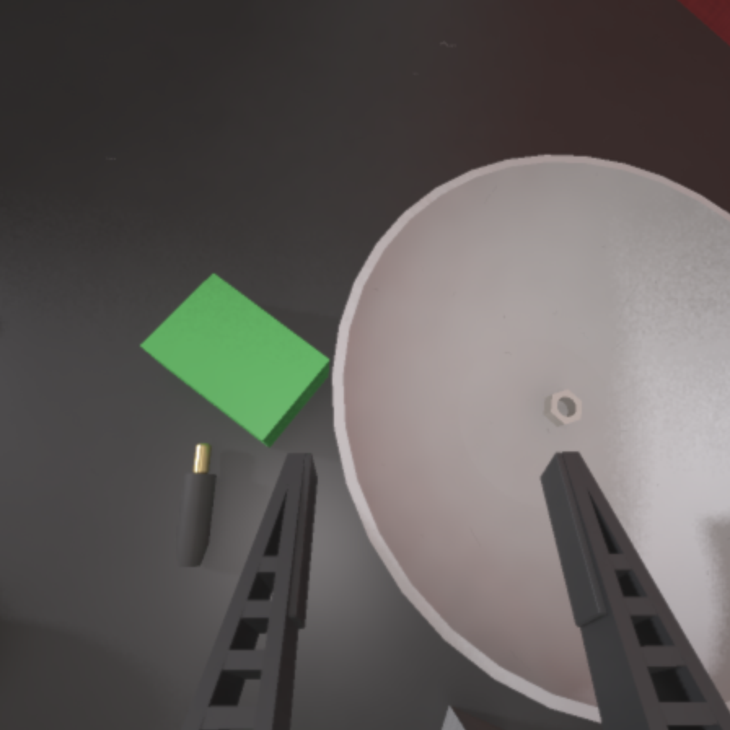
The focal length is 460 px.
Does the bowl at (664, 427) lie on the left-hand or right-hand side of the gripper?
right

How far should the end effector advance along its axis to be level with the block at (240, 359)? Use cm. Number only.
4.5

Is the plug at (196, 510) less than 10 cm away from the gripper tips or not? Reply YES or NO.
YES

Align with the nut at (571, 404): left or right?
right

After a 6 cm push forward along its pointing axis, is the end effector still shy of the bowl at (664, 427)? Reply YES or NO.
NO

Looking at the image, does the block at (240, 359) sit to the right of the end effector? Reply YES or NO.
NO

